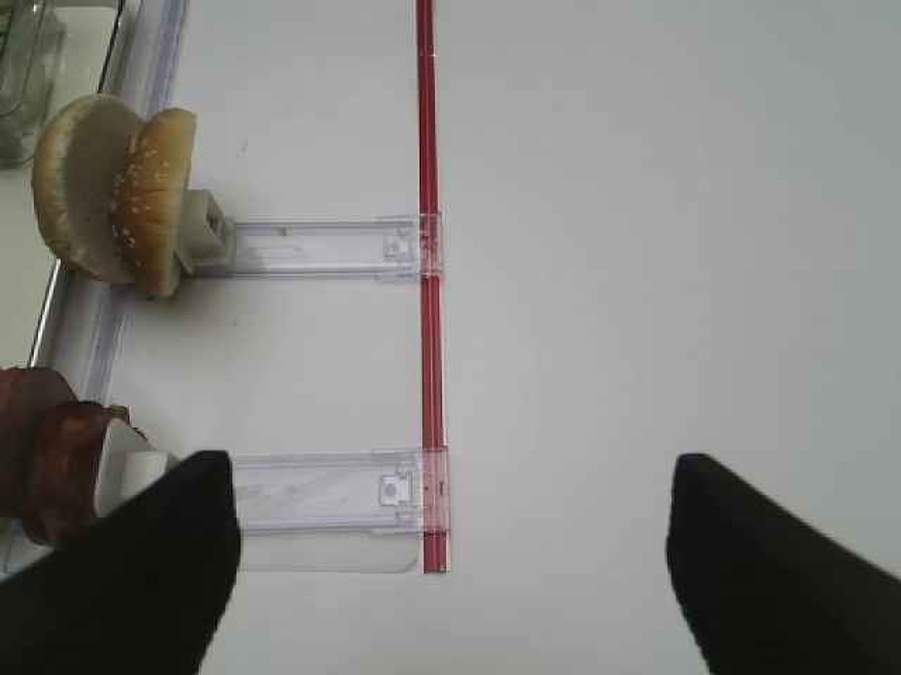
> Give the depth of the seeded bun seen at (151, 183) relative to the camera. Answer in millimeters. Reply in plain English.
Along the camera's viewing axis, the seeded bun seen at (151, 183) is 295mm out.
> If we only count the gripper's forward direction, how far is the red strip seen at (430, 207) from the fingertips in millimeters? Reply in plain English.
The approach depth from the fingertips to the red strip seen at (430, 207) is about 290mm.
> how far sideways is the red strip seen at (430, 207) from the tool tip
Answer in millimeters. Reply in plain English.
The off-center distance of the red strip seen at (430, 207) from the gripper centerline is 12mm left.
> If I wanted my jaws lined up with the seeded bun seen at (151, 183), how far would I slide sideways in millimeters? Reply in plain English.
With respect to the gripper tips, the lateral displacement of the seeded bun seen at (151, 183) is 128mm left.
